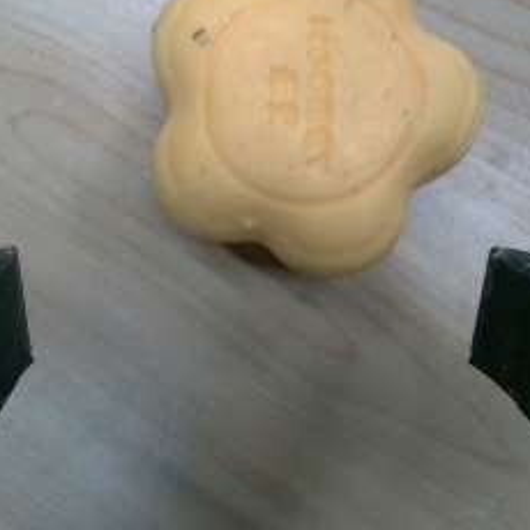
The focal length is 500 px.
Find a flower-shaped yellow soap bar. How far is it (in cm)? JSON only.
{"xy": [326, 100], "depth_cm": 8.6}
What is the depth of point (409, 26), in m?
0.09
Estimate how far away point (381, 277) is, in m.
0.12
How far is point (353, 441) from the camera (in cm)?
12.6
